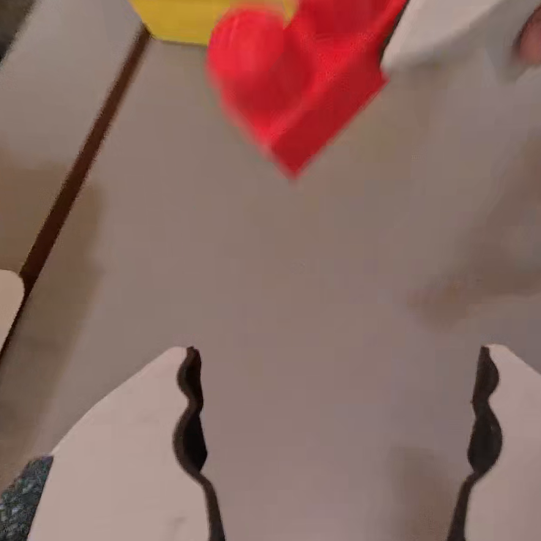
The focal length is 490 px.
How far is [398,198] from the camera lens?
385mm

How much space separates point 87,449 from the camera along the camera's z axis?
89mm

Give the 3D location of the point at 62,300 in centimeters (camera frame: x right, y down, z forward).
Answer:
(-16.6, 3.1, 43.9)

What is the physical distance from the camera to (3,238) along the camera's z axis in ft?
1.650

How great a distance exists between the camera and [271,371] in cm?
34.0

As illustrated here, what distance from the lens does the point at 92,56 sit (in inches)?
23.85

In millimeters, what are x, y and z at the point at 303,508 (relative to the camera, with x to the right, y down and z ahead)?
(21, 147, 279)

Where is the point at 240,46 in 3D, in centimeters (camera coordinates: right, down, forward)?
(-0.6, -5.8, 15.7)

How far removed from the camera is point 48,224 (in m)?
0.495

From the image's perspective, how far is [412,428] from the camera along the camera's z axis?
0.935ft

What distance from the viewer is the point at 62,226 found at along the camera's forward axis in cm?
48.6

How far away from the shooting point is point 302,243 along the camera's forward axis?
1.284 feet
